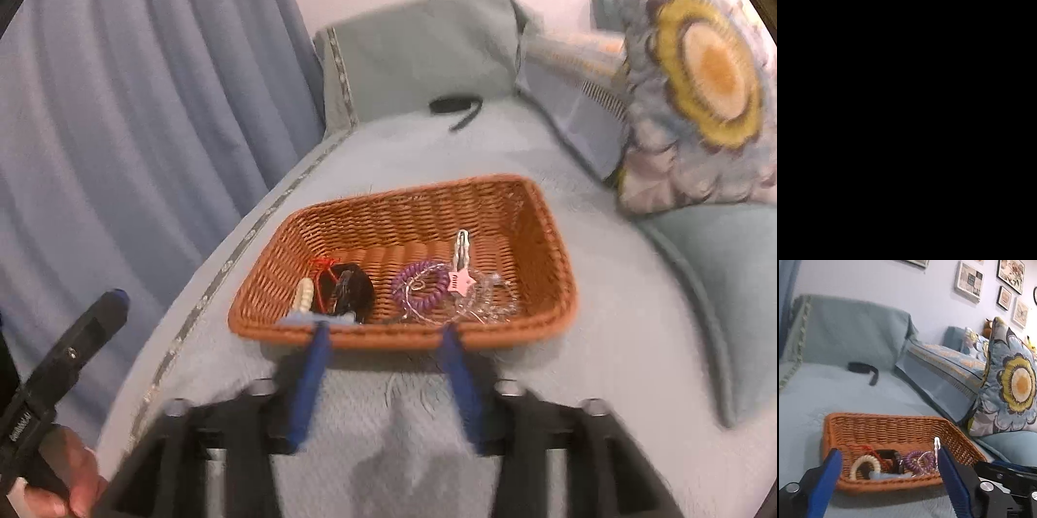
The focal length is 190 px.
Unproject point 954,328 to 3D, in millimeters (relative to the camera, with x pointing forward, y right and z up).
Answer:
(1479, 395, 511)

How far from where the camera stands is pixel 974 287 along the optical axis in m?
1.465

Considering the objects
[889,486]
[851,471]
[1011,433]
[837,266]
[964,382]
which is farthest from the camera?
[837,266]

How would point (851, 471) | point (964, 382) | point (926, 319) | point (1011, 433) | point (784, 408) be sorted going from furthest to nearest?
point (926, 319)
point (964, 382)
point (1011, 433)
point (784, 408)
point (851, 471)

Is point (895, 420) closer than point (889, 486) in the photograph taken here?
No

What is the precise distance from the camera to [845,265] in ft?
3.508

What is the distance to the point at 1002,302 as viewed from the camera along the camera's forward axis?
1635 mm

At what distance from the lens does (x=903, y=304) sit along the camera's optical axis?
4.367 ft

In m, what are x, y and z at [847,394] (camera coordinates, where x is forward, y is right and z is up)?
(0.646, -0.216, -0.016)

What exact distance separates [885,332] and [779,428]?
97.8 centimetres

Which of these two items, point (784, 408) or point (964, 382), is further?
point (964, 382)

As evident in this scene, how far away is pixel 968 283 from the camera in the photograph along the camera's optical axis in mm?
1429

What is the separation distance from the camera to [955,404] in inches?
26.58

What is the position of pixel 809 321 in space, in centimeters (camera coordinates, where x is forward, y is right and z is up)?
(98.2, -59.4, 43.1)

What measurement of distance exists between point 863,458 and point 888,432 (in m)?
0.126

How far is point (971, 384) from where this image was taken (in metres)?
0.656

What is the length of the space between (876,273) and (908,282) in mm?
262

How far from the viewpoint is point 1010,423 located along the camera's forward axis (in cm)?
52.3

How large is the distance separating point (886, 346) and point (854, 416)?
2.955ft

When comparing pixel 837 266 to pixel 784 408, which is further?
pixel 837 266

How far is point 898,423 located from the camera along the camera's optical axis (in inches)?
15.90

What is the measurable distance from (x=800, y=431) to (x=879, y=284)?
122.1cm

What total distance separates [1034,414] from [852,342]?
1043mm
